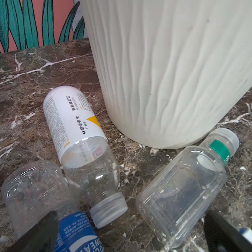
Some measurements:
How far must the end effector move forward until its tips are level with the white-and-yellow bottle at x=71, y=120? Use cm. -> 12.0 cm in the pointing direction.
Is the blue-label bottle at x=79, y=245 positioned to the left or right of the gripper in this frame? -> Left!
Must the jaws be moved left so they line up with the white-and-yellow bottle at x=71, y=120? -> Yes
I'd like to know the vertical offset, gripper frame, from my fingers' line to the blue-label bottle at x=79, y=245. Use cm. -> About 5.7 cm down.
